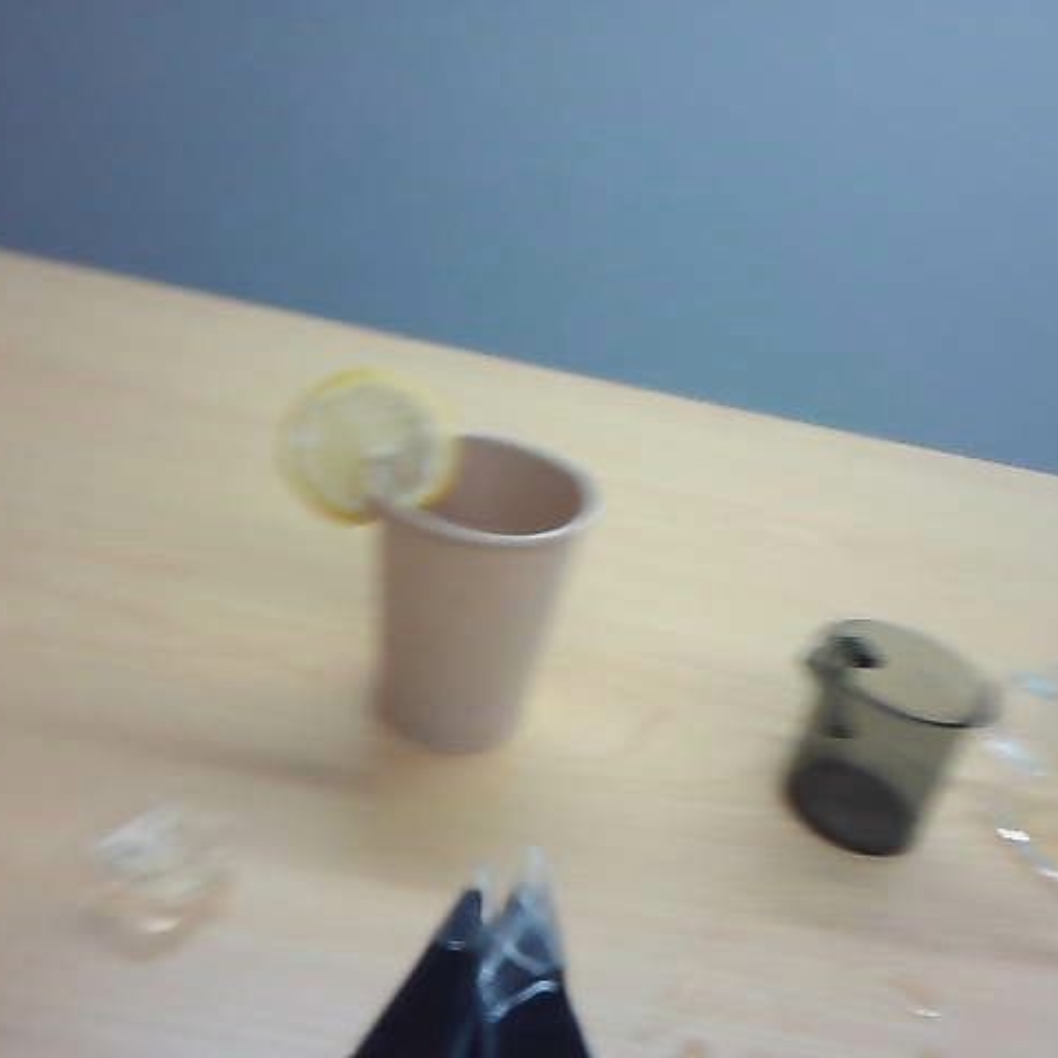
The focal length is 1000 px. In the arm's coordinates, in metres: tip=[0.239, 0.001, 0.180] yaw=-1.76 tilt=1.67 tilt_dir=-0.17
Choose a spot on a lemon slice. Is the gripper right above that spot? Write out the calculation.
Lemon slice: pixel (364, 446)
Where the gripper would land: below the image
Error right in the image ≈ -0.058 m
Error up in the image ≈ 0.227 m
Image right, in the arm's axes = (cos(yaw), sin(yaw)) = (cos(-1.76), sin(-1.76)) = (-0.188, -0.982)
Image up, in the arm's axes = (-sin(yaw), cos(yaw)) = (0.982, -0.188)
Move = error right × image right + error up × image up = -0.058 × (-0.188, -0.982) + 0.227 × (0.982, -0.188) = (0.234, 0.014) m
Goal = tip + move = (0.239, 0.001) + (0.234, 0.014) = (0.473, 0.015) m
Length of the move = √(0.234² + 0.014²) = 0.234 m
Lined up (within 0.02 m)? 0.234 ≥ 0.02, so no
